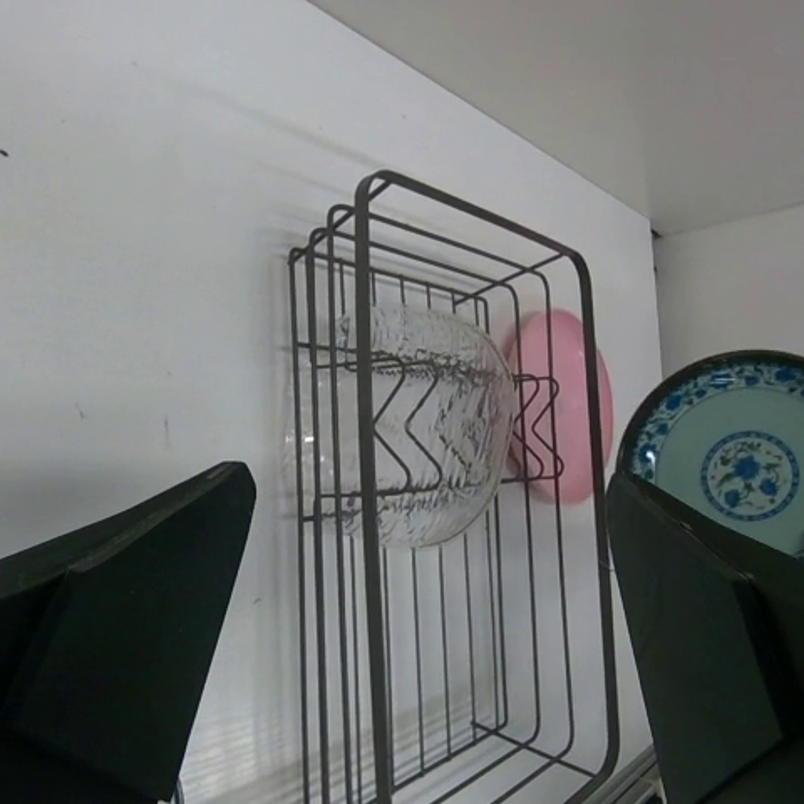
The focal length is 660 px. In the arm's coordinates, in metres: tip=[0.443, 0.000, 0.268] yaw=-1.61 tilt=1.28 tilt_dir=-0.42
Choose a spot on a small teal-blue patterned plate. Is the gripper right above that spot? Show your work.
Small teal-blue patterned plate: at (762, 439)
Spot straight below the gripper: (27, 511)
Error right in the picture: about 0.274 m
Error up in the picture: about 0.045 m
Picture right, in the arm's axes = (cos(yaw), sin(yaw)) = (cos(-1.61), sin(-1.61)) = (-0.039, -0.999)
Picture up, in the arm's axes = (-sin(yaw), cos(yaw)) = (0.999, -0.039)
Move = error right * picture right + error up * picture up = 0.274 * (-0.039, -0.999) + 0.045 * (0.999, -0.039) = (0.034, -0.275) m
Goal = tip + move = (0.443, 0.000) + (0.034, -0.275) = (0.477, -0.275) m
Length of the move = sqrt(0.034^2 + (-0.275)^2) = 0.277 m
Lined up (within 0.02 m)? 0.277 >= 0.02, so no
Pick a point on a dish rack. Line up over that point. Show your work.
Dish rack: at (458, 660)
Spot straight below the gripper: (27, 511)
Error right in the picture: about 0.327 m
Error up in the picture: about -0.104 m
Picture right, in the arm's axes = (cos(yaw), sin(yaw)) = (cos(-1.61), sin(-1.61)) = (-0.039, -0.999)
Picture up, in the arm's axes = (-sin(yaw), cos(yaw)) = (0.999, -0.039)
Move = error right * picture right + error up * picture up = 0.327 * (-0.039, -0.999) + (-0.104) * (0.999, -0.039) = (-0.117, -0.323) m
Goal = tip + move = (0.443, 0.000) + (-0.117, -0.323) = (0.326, -0.323) m
Length of the move = sqrt((-0.117)^2 + (-0.323)^2) = 0.344 m
Lined up before the move (within 0.02 m)? 0.344 >= 0.02, so no
